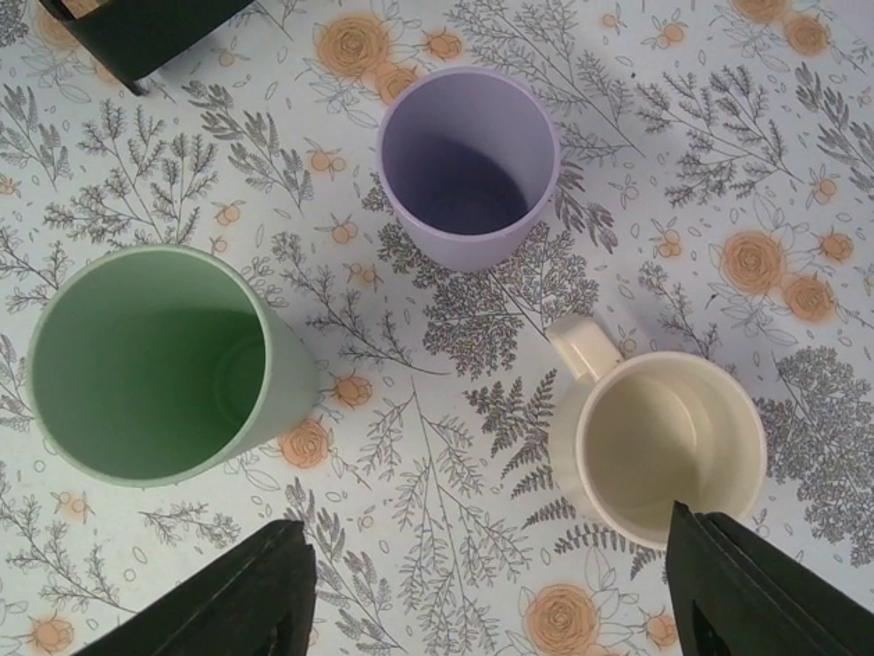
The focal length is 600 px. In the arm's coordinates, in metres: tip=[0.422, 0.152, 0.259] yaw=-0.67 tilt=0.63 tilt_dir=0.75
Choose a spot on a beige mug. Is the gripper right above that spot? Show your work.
Beige mug: at (659, 445)
Spot straight below the gripper: (466, 475)
Offset right in the picture ≈ 0.111 m
Offset up in the picture ≈ 0.016 m
Picture right, in the arm's axes = (cos(yaw), sin(yaw)) = (cos(-0.67), sin(-0.67)) = (0.784, -0.621)
Picture up, in the arm's axes = (-sin(yaw), cos(yaw)) = (0.621, 0.784)
Move = offset right × picture right + offset up × picture up = 0.111 × (0.784, -0.621) + 0.016 × (0.621, 0.784) = (0.097, -0.056) m
Goal = tip + move = (0.422, 0.152) + (0.097, -0.056) = (0.519, 0.096) m
Length of the move = √(0.097² + (-0.056)²) = 0.112 m
Lined up (within 0.02 m)? 0.112 ≥ 0.02, so no
